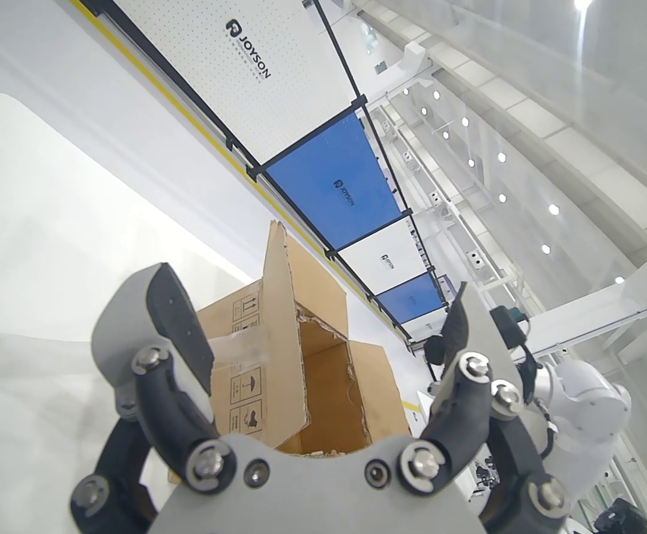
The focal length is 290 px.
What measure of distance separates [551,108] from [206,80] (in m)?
5.69

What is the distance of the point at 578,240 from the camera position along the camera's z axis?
5257 millimetres

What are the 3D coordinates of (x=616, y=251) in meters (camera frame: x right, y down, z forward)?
(4.952, -0.272, 4.610)

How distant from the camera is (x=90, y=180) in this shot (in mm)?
422

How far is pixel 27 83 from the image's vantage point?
1.04 meters

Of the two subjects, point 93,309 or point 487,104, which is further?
point 487,104

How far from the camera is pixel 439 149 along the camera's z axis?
22.355 ft

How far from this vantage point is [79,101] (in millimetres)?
1240

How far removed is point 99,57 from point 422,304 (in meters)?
4.93

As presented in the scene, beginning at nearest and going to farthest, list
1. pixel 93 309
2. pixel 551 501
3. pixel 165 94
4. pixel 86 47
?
pixel 551 501, pixel 93 309, pixel 86 47, pixel 165 94

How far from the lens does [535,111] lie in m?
4.97

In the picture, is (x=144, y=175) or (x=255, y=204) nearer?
(x=144, y=175)

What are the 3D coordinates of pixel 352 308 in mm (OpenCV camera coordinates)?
(371, 525, 3621)

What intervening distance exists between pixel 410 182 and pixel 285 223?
180.73 inches

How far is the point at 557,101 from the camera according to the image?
15.039ft

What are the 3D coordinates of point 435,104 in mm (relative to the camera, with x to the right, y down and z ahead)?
(2623, -3835, 6725)

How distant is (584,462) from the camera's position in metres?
0.38

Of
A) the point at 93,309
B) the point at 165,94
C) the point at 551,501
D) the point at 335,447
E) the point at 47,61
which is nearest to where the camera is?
the point at 551,501

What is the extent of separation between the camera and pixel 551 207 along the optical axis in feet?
17.87

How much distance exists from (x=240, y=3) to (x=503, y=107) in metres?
5.37

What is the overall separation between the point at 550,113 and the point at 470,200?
212.8 cm

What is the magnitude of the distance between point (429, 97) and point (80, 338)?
8134 millimetres

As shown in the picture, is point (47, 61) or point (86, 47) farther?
point (86, 47)
